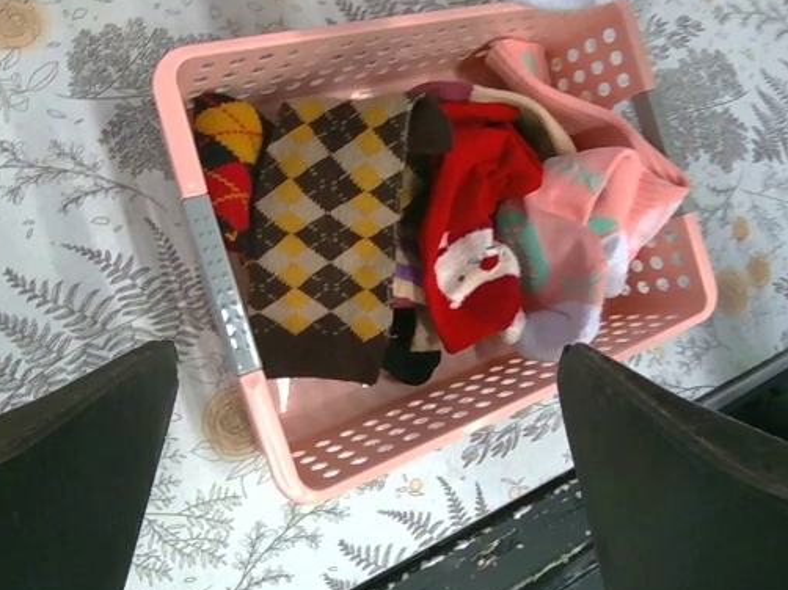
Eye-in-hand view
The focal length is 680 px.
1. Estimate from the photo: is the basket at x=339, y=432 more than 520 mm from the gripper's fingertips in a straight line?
No
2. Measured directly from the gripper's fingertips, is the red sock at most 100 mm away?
No
